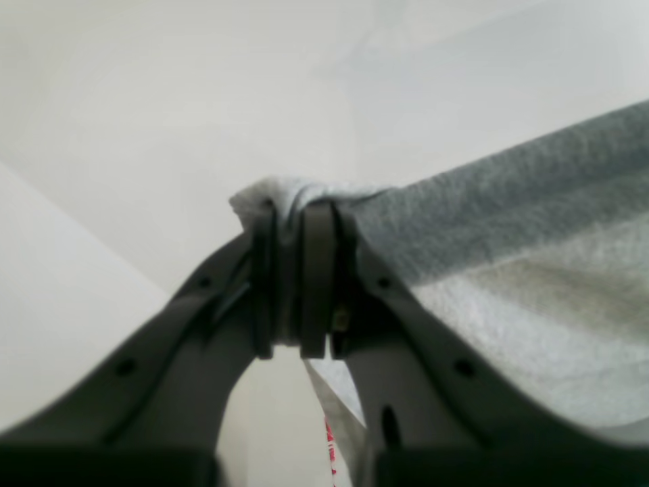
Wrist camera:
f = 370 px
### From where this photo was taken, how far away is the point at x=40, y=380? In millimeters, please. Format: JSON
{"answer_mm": 469}

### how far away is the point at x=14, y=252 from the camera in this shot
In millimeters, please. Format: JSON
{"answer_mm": 469}

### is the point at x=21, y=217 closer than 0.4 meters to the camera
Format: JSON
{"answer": false}

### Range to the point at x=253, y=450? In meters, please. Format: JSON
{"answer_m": 0.573}

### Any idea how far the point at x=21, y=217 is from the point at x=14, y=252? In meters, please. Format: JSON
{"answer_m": 0.052}

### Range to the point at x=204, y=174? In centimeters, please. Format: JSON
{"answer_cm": 55.0}

